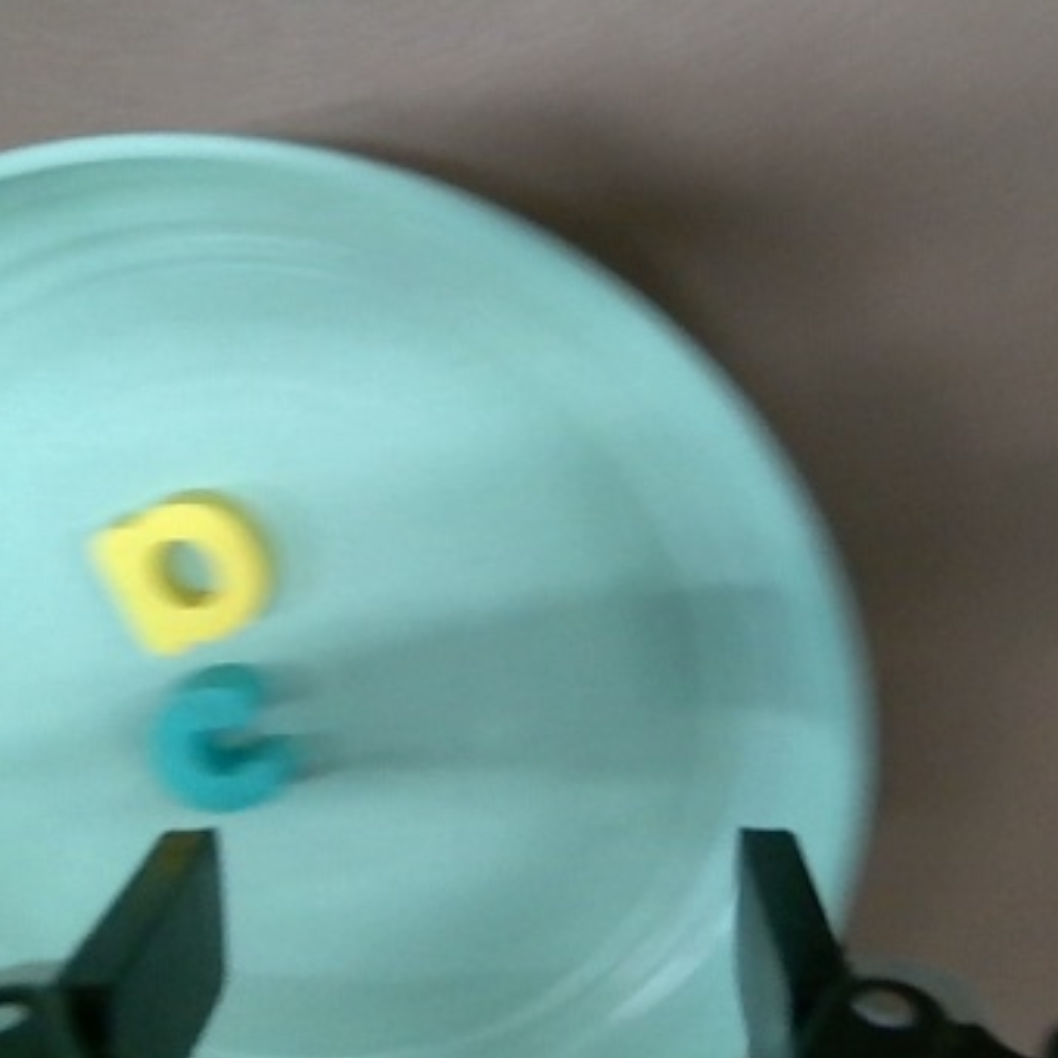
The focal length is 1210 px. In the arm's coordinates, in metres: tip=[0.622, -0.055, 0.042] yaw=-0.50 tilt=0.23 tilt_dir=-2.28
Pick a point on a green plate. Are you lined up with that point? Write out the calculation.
Green plate: at (555, 658)
Where the gripper would land: (505, 710)
Offset right in the picture ≈ 0.009 m
Offset up in the picture ≈ 0.010 m
Picture right, in the arm's axes = (cos(yaw), sin(yaw)) = (cos(-0.50), sin(-0.50)) = (0.878, -0.479)
Picture up, in the arm's axes = (-sin(yaw), cos(yaw)) = (0.479, 0.878)
Move = offset right × picture right + offset up × picture up = 0.009 × (0.878, -0.479) + 0.010 × (0.479, 0.878) = (0.013, 0.004) m
New position = tip + move = (0.622, -0.055) + (0.013, 0.004) = (0.635, -0.051) m
Distance to move = √(0.013² + 0.004²) = 0.014 m
Lined up (within 0.02 m)? 0.014 < 0.02, so yes
